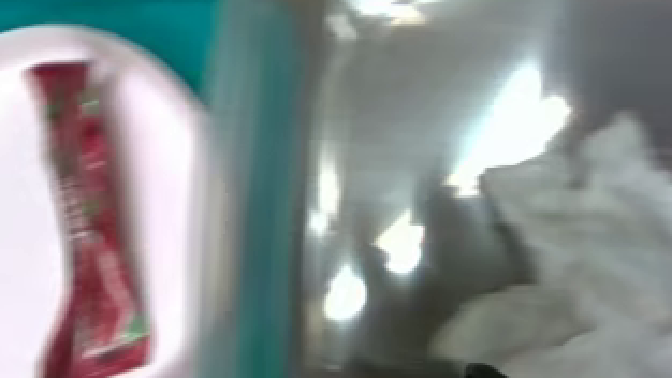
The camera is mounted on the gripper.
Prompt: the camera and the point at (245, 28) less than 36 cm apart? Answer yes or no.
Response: yes

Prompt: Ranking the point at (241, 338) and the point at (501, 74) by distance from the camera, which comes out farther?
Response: the point at (501, 74)

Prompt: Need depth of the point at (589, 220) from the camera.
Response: 23.7 cm

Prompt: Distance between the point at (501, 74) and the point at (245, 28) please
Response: 11.9 cm

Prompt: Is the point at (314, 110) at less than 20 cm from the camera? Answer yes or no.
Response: no

